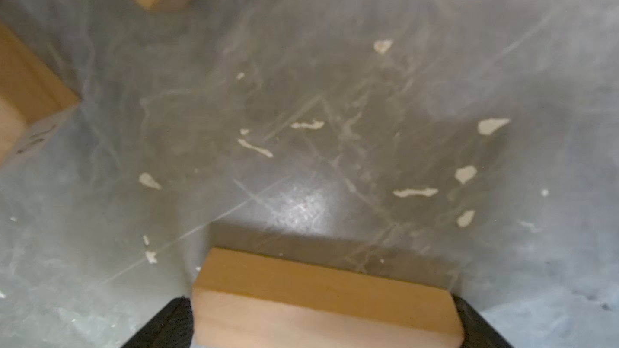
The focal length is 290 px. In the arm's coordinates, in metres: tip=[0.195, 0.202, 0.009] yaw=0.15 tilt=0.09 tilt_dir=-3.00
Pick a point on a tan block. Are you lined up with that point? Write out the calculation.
Tan block: at (325, 318)
Spot straight below the gripper: (312, 314)
Gap right in the picture ~ 0.004 m
Gap up in the picture ~ 0.016 m
Picture right, in the arm's axes = (cos(yaw), sin(yaw)) = (cos(0.15), sin(0.15)) = (0.989, 0.149)
Picture up, in the arm's axes = (-sin(yaw), cos(yaw)) = (-0.149, 0.989)
Move = gap right * picture right + gap up * picture up = 0.004 * (0.989, 0.149) + 0.016 * (-0.149, 0.989) = (0.002, 0.016) m
Goal = tip + move = (0.195, 0.202) + (0.002, 0.016) = (0.197, 0.218) m
Distance to move = sqrt(0.002**2 + 0.016**2) = 0.016 m
Lined up (within 0.02 m)? 0.016 < 0.02, so yes
